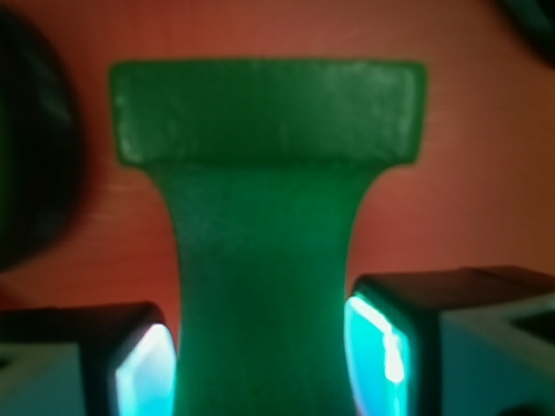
### Distance between point (57, 218) and point (481, 71) please
(in inches)
6.1 inches

### Say the depth of point (257, 42). (in inches)
3.6 inches

### Point (98, 121) — depth, in inches?
3.7 inches

### Guess how far point (463, 78) is from the lens. (in inches)
4.0 inches

### How far is point (57, 218) from me, looking through this camera, in inches?
3.8 inches

### how far is it point (257, 42) to point (476, 167)
(in inches)
3.5 inches

